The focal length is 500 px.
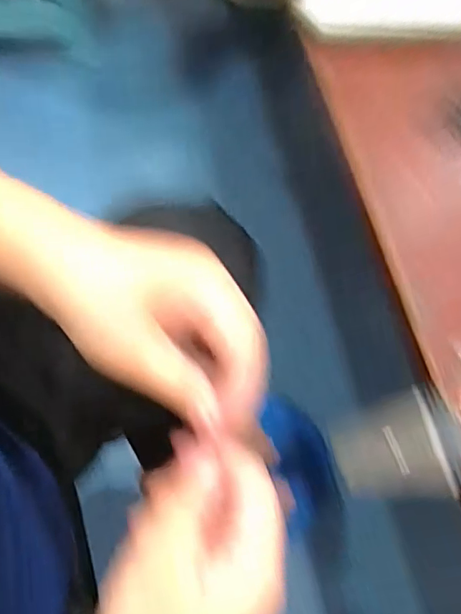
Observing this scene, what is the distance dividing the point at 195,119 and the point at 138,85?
0.17 meters

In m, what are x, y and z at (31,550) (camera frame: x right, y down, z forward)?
(-0.127, 0.155, 0.300)

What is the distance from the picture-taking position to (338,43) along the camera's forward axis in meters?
0.33

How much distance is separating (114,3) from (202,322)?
3.978ft

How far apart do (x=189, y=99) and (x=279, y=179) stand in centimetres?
32.0

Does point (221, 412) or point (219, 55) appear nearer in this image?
point (221, 412)

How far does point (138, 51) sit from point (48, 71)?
0.24 m

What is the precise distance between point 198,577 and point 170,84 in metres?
1.33

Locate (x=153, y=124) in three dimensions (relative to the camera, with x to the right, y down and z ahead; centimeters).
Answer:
(-21.5, -49.9, 137.3)

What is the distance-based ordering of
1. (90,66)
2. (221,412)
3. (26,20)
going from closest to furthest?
1. (221,412)
2. (26,20)
3. (90,66)

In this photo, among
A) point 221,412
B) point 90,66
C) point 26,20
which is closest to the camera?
point 221,412

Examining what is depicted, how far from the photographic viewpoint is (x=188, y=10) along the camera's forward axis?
1204 mm

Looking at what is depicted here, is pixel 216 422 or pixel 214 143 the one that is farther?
pixel 214 143

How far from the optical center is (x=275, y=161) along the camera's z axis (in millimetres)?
1275

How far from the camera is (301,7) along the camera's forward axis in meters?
0.33

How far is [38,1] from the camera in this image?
1139 mm

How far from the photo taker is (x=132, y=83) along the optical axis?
1.31m

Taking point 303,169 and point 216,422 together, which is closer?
point 216,422

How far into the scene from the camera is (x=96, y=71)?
1.29m

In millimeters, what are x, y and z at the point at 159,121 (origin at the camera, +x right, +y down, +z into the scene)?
(-197, -504, 1368)

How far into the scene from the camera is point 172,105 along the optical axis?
1.34 meters

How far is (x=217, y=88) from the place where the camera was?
128.4 cm

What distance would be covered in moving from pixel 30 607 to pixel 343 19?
16.01 inches
